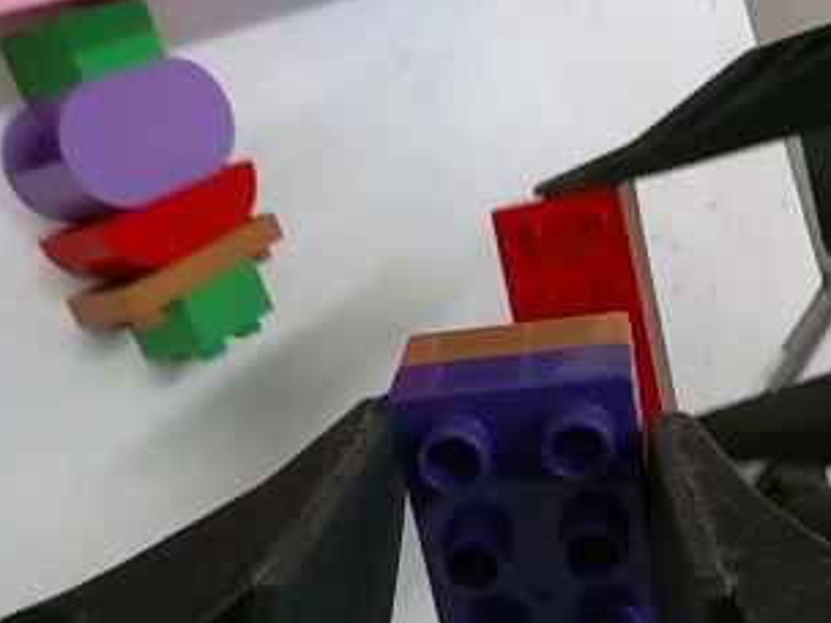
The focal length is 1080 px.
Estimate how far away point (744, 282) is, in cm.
74.6
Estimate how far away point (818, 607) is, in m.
0.079
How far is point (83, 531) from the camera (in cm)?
32.6
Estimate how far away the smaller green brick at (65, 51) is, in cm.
31.6
